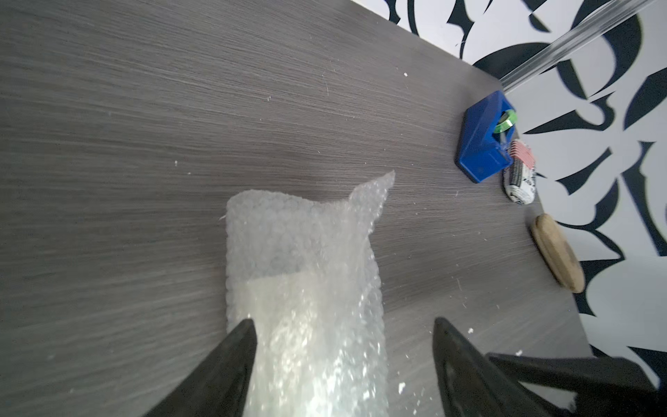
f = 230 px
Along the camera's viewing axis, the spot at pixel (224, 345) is 7.8 centimeters out.
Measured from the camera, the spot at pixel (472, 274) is 35.3 centimeters away.
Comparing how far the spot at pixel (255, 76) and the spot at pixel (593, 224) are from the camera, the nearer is the spot at pixel (255, 76).
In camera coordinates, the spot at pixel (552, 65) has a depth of 58.7 centimeters.
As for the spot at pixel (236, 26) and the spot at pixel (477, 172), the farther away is the spot at pixel (477, 172).
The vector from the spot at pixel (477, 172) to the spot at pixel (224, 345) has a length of 44.1 centimeters.
